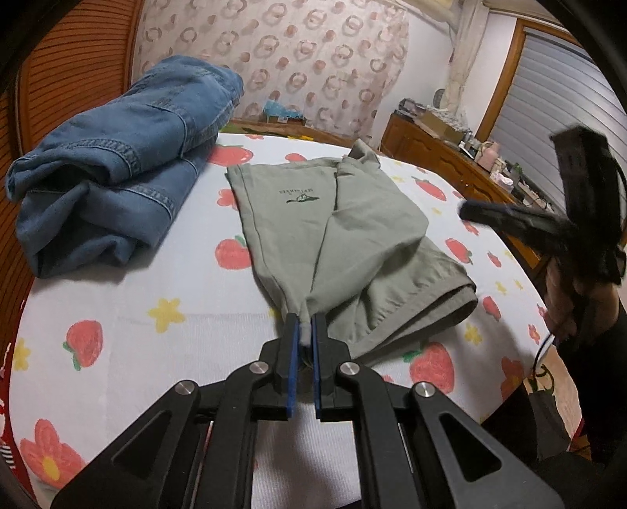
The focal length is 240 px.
Determine whether the strawberry-print bed cover near <118, 298> or the spot at <484, 360> is closer to the camera.
A) the spot at <484, 360>
B) the strawberry-print bed cover near <118, 298>
Answer:
B
In terms of depth, which comes first from the camera: the spot at <174, 427> or the grey-green pants near <353, 235>?
A) the grey-green pants near <353, 235>
B) the spot at <174, 427>
Answer:
B
Camera distance of the spot at <135, 204>?
A) 0.14 meters
B) 0.08 meters
C) 0.03 meters
D) 0.05 meters
Answer:
A
what is distance of the spot at <190, 282> to the camera
A) 0.99 meters
B) 0.54 meters
C) 0.16 meters
D) 0.29 meters
Answer:
C
Estimate the camera's range to the spot at <161, 202>.
A) 0.16 meters
B) 0.23 meters
Answer:
A
